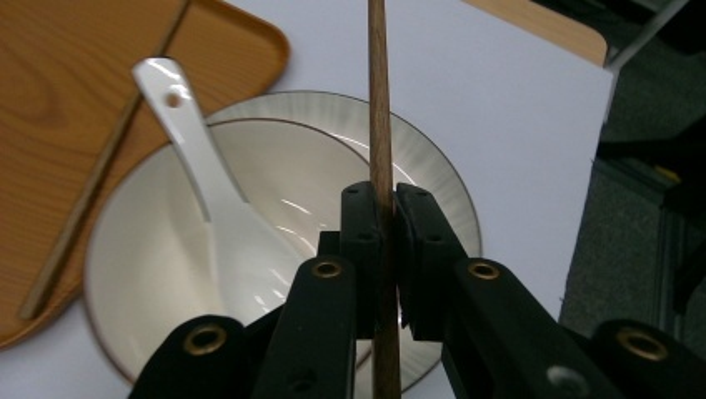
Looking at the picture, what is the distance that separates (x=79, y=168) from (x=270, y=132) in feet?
0.444

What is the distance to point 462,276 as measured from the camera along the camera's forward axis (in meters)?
0.069

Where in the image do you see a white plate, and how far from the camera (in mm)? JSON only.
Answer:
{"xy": [433, 167], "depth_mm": 218}

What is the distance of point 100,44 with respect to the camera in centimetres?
25.7

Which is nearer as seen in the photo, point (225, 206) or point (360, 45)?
point (225, 206)

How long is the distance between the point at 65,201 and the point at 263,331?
200 millimetres

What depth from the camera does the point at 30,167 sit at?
20.8 centimetres

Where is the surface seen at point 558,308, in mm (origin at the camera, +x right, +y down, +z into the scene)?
(125, 66, 218)

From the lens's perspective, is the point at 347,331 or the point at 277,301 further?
the point at 277,301

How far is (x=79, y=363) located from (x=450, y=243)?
18.9 centimetres

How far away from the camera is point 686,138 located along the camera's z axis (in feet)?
3.424

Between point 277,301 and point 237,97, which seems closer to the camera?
point 277,301

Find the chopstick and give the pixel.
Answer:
(380, 100)

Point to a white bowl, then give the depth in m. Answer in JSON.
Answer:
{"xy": [275, 190], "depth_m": 0.187}

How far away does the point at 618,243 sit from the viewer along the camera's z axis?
1041 millimetres

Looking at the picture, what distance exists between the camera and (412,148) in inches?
8.83

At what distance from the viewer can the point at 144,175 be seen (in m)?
0.141

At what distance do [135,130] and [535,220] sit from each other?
269mm

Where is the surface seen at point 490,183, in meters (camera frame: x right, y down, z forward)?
(0.097, -0.011, 0.254)

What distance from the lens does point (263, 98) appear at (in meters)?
0.221

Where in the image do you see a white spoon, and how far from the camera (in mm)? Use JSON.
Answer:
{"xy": [200, 167], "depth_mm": 148}
